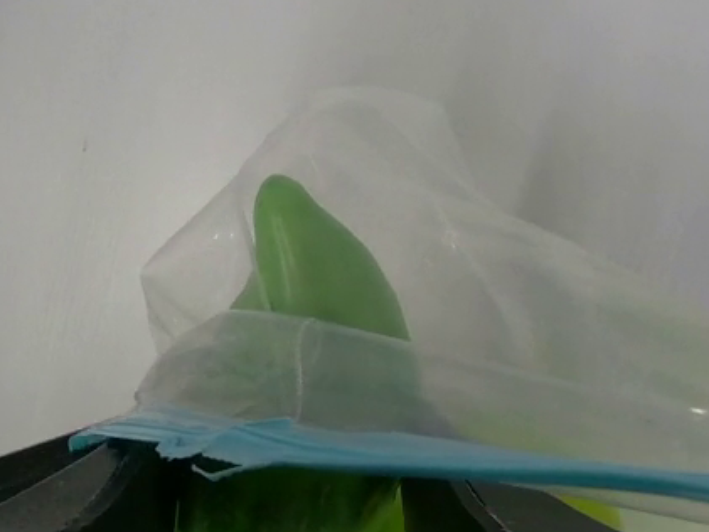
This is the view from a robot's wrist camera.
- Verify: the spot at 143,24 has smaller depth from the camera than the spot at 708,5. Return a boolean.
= False
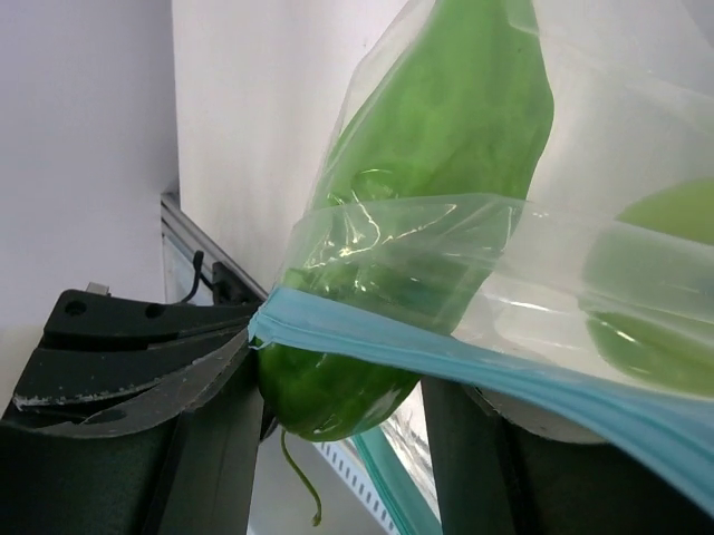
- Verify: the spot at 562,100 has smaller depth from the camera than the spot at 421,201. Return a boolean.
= False
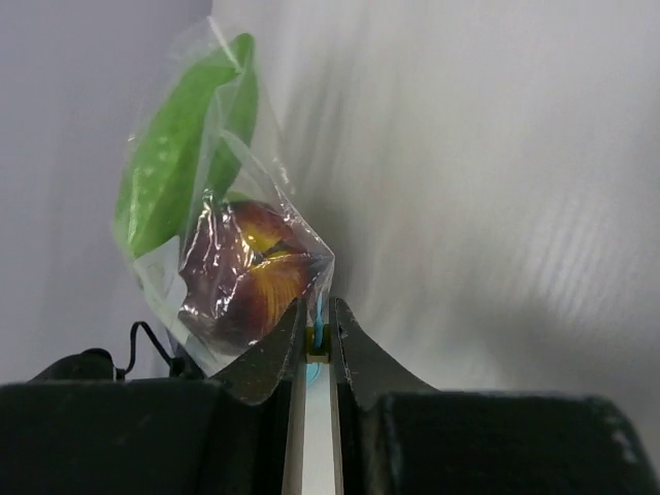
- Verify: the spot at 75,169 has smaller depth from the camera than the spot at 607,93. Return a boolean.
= False
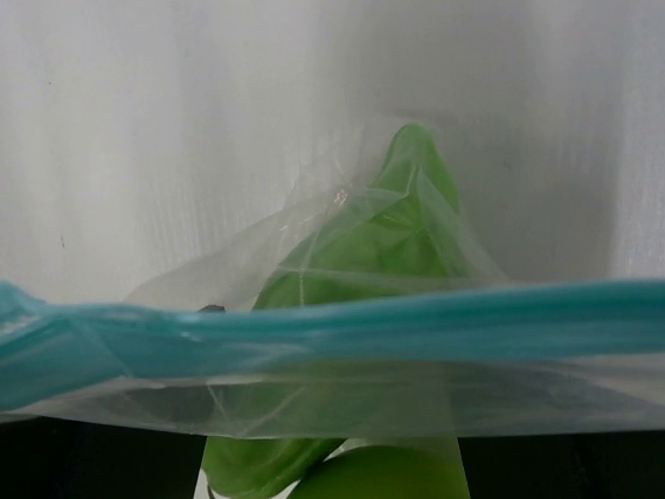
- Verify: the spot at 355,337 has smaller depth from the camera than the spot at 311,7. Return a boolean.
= True
